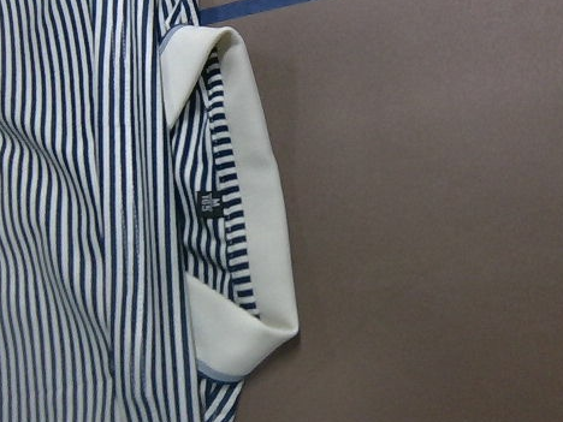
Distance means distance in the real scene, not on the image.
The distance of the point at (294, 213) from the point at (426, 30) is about 5 in.
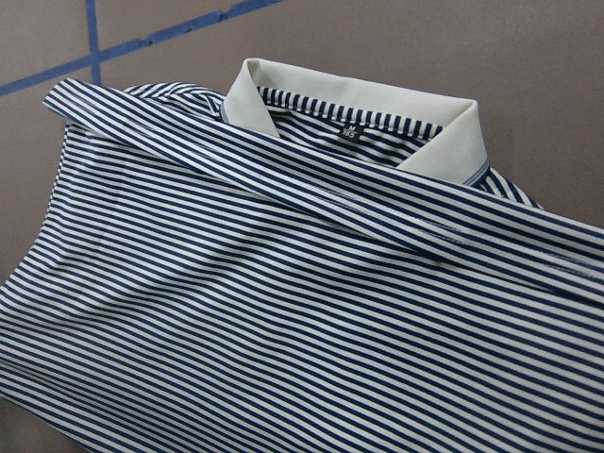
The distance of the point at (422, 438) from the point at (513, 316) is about 4 in.
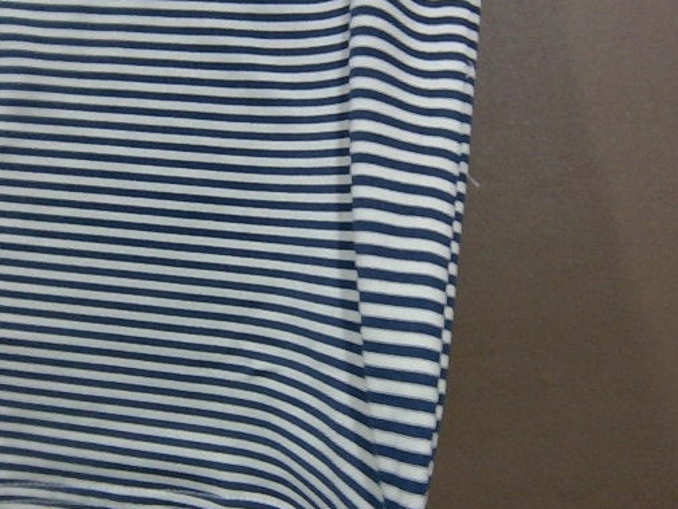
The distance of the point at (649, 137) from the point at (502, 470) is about 5 in.
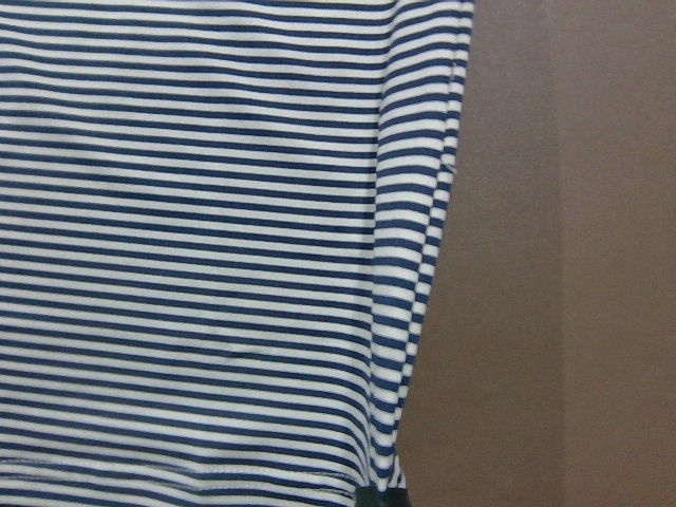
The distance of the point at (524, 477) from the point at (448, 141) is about 6 in.
